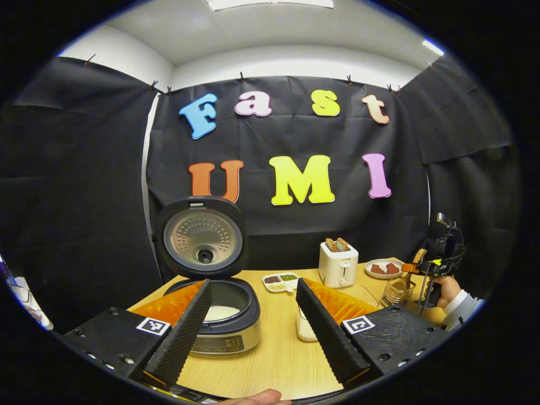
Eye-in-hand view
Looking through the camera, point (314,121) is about 92.0 centimeters away.
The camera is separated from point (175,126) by 92.0 centimeters.
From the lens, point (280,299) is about 53.4 centimeters away.
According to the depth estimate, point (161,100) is 90.0 centimeters from the camera.
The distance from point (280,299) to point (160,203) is 84.9 centimeters.
